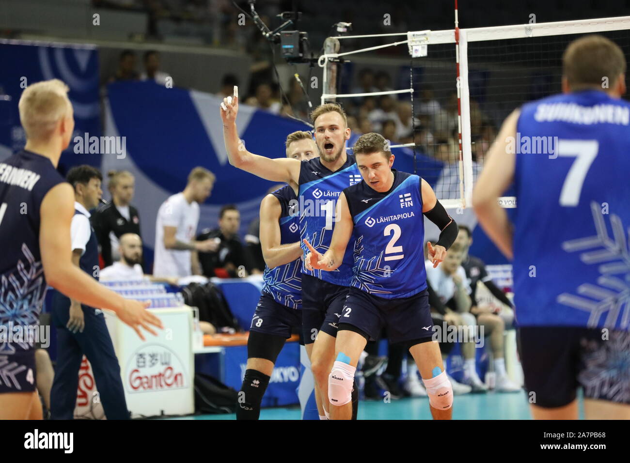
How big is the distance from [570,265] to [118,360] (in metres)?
5.64

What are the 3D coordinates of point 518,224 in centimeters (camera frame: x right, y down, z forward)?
(89, -3, 338)

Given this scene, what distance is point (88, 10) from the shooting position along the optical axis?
41.1 feet

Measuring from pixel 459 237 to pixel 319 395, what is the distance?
13.8 feet

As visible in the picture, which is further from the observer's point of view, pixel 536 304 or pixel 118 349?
pixel 118 349

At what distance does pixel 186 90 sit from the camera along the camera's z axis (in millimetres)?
11273

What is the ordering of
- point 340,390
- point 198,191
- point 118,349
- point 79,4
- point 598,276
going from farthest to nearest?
point 79,4 > point 198,191 > point 118,349 > point 340,390 > point 598,276

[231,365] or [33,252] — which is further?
[231,365]

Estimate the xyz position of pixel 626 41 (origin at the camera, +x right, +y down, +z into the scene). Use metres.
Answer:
(4.15, -2.52, 10.27)

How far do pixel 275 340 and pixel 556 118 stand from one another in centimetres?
338

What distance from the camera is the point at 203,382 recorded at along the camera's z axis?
852cm

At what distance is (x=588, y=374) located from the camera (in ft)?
10.7

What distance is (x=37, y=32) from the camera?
1205 centimetres

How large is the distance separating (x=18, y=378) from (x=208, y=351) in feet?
16.6

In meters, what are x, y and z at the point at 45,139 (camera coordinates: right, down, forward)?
(-1.34, -0.46, 3.85)

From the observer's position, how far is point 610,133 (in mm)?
3252

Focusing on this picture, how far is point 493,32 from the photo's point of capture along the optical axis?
7293mm

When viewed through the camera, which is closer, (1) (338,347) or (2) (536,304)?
(2) (536,304)

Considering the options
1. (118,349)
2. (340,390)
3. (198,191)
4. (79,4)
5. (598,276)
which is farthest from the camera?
(79,4)

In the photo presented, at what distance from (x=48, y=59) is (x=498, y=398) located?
294 inches

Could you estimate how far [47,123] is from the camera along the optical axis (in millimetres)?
3834

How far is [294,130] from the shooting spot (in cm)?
1126

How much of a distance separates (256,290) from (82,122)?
12.0 ft
